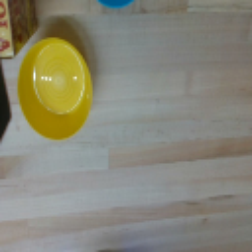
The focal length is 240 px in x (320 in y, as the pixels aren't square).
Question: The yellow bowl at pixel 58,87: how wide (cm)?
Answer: 11.4 centimetres.

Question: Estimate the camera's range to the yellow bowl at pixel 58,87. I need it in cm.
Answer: 42.0 centimetres.

